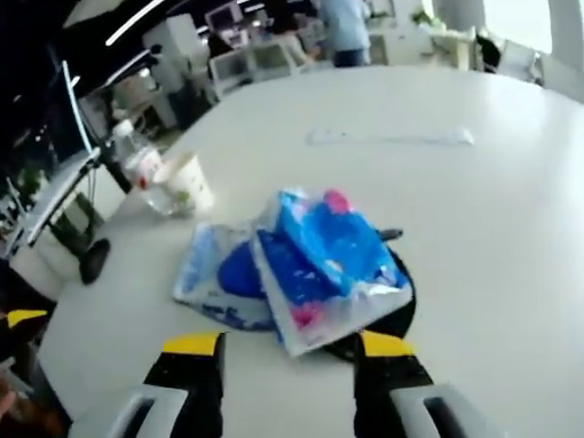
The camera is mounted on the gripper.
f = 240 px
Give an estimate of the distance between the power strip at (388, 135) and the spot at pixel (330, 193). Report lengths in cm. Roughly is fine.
22 centimetres
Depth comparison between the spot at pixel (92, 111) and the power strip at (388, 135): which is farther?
the spot at pixel (92, 111)
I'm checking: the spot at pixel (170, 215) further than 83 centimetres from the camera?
nope
